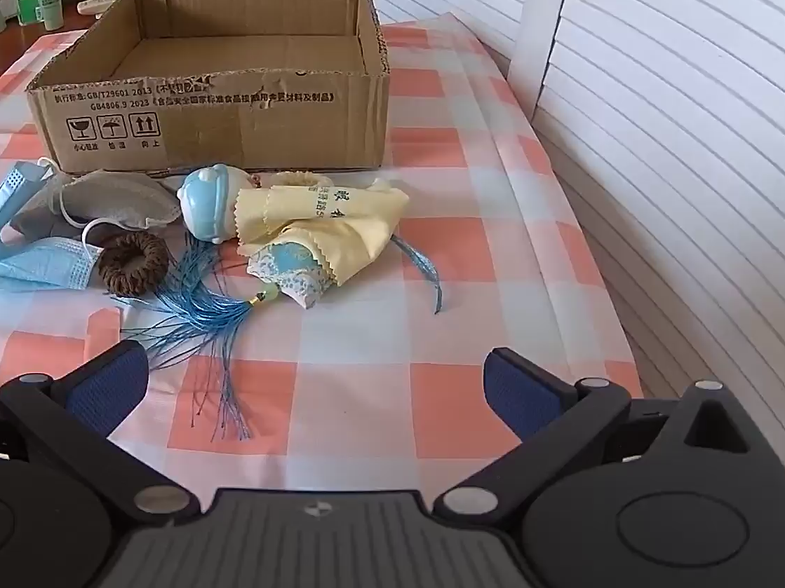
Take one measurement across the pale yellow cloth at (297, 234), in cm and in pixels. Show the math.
Actual size ≈ 8.8 cm
Edge pixels: (238, 238), (394, 230)
Apparent size = sqrt((394 - 238)^2 + (238 - 230)^2) = 156 px
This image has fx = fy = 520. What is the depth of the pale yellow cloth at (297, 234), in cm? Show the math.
Depth = focal length * actual size / apparent size = 520 * 8.8 / 156 = 29.3 cm
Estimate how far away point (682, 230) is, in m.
0.353
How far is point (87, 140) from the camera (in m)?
0.345
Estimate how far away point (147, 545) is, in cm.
4.7
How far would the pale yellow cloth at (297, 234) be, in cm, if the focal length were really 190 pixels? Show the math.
Depth = focal length * actual size / apparent size = 190 * 8.8 / 156 = 10.7 cm
